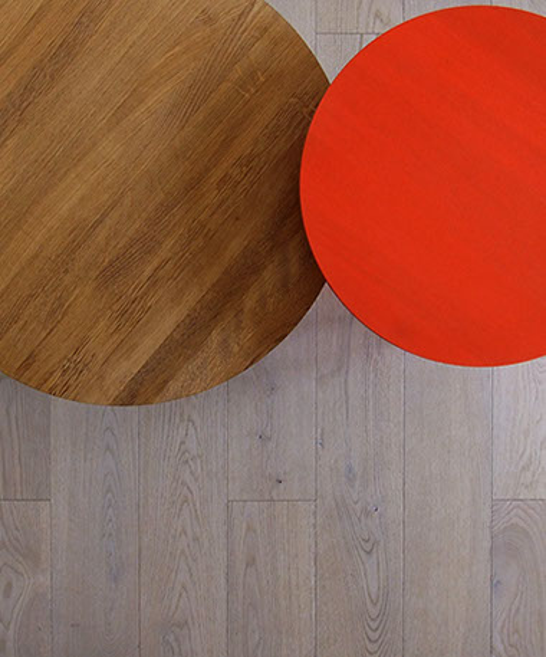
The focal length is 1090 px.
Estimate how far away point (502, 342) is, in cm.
137.7
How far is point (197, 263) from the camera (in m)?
1.407
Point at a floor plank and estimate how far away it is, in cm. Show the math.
Pixel: (275, 421)
Endpoints: (262, 499), (312, 309)
Size in the image = sqrt((312 - 262)^2 + (499 - 309)^2) = 196 px
Real size ≈ 31.0 cm
Depth = focal length * real size / size in the image = 1090 * 31.0 / 196 = 172.4 cm
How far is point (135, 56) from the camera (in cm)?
139.1
